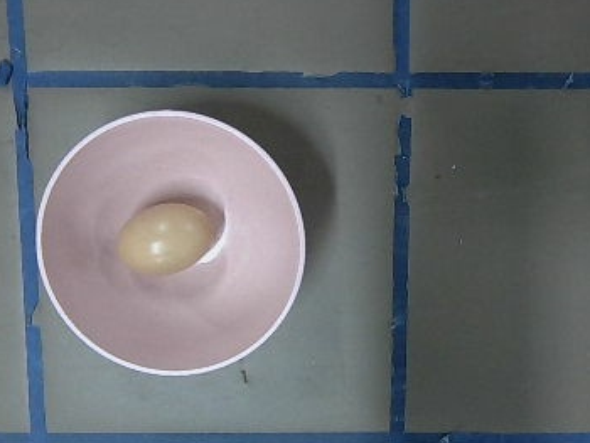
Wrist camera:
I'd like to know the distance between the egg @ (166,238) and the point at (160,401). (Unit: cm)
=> 12.4cm
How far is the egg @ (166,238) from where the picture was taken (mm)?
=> 469mm
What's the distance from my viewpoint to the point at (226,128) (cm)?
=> 43.2cm
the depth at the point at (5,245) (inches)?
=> 20.1in
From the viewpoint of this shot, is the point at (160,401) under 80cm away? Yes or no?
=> yes
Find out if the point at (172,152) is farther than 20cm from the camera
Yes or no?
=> yes
